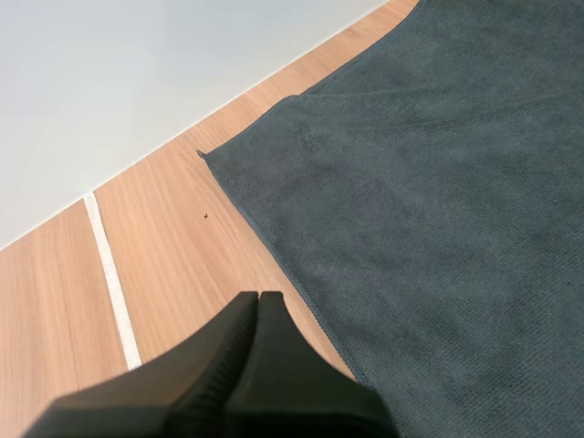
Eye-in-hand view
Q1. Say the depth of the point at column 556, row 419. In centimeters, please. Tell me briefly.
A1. 19.4 cm.

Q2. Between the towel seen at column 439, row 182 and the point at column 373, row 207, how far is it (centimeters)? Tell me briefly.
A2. Close to 5.4 cm.

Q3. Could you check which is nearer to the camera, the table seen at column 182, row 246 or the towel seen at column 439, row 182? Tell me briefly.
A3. The towel is nearer.

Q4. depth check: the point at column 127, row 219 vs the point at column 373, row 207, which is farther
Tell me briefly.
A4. That's the point at column 127, row 219.

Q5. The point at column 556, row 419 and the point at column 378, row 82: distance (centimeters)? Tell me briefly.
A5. Estimated: 28.9 cm.

